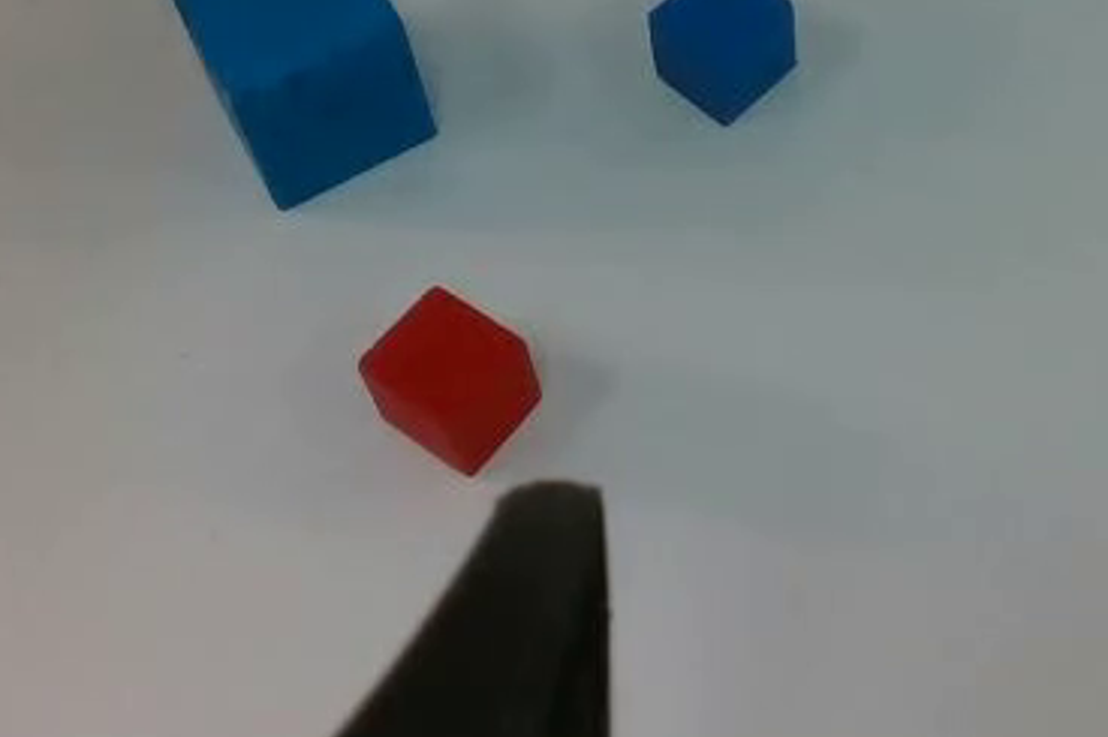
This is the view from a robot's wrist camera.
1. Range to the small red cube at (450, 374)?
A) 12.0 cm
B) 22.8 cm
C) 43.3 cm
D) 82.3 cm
C
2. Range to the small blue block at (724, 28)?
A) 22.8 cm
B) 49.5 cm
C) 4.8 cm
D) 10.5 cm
B
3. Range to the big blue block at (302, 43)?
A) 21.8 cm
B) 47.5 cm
B
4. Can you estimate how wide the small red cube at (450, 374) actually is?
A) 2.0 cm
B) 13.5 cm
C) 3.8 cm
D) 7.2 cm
C
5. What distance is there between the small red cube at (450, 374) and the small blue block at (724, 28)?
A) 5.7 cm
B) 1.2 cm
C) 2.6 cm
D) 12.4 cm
D
